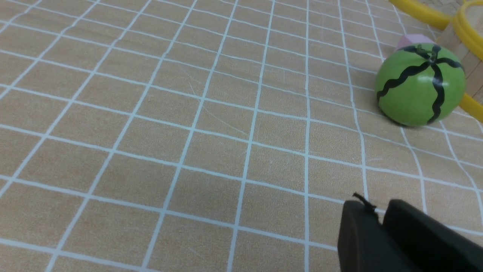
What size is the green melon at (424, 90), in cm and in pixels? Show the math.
Actual span ≈ 7.3 cm
Opposite edges: (391, 55), (448, 114)
Span in the image = √((448 − 391)² + (114 − 55)²) = 82 px
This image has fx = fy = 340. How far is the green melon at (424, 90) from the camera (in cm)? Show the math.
Depth = focal length × actual span / span in the image = 340 × 7.3 / 82 = 30.3 cm
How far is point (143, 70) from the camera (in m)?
0.309
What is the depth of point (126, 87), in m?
0.289
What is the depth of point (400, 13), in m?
0.538
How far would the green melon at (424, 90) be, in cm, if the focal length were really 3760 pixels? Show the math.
Depth = focal length × actual span / span in the image = 3760 × 7.3 / 82 = 334.7 cm
